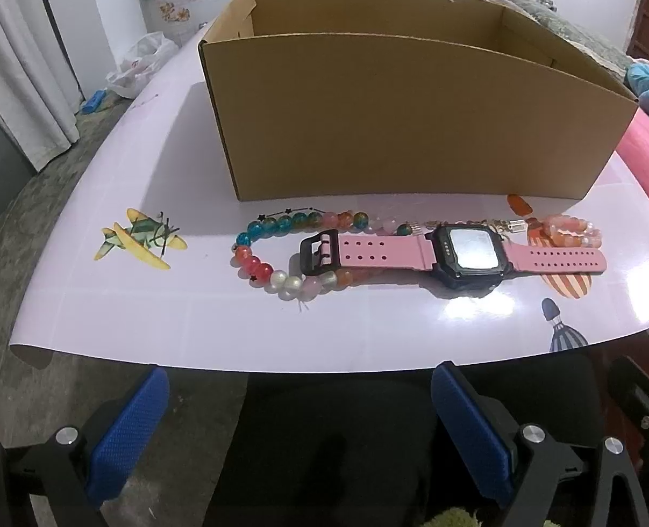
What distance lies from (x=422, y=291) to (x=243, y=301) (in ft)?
0.324

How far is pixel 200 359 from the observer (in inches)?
6.07

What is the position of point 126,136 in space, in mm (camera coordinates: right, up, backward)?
(-191, 127, -263)

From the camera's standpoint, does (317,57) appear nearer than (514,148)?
Yes

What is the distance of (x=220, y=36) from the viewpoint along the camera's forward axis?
15.0 centimetres

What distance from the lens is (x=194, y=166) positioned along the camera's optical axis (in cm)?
23.3

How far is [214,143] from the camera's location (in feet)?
0.816

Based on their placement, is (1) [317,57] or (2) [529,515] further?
(1) [317,57]

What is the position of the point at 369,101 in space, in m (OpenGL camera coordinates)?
(0.024, 0.083, -0.154)

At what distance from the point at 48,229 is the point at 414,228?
44.88 inches

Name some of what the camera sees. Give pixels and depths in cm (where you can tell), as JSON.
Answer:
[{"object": "multicoloured bead bracelet", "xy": [278, 273]}, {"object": "pink watch", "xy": [454, 256], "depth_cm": 18.0}, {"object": "peach bead bracelet", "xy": [567, 231]}, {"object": "cardboard box", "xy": [406, 116], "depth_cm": 16.3}, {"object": "glossy pink mat", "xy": [475, 310], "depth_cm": 17.2}]

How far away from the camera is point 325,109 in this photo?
0.516ft

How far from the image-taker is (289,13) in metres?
0.266

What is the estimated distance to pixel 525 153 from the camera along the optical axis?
0.185m

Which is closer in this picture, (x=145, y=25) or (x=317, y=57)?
(x=317, y=57)

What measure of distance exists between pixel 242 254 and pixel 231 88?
0.303 ft

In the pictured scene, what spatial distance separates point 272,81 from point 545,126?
16.7cm

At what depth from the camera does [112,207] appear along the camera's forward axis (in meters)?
0.209
